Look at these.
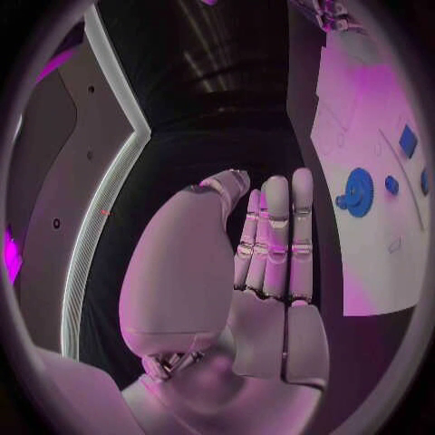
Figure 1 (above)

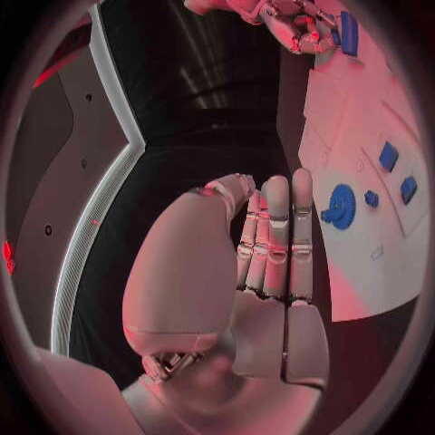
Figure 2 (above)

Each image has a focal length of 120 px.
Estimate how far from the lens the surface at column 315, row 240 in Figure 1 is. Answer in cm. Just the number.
30.5

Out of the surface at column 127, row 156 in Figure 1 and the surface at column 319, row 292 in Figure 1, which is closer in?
surface at column 319, row 292 in Figure 1

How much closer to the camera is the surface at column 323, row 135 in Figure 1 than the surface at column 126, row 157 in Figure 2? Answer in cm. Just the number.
96.6

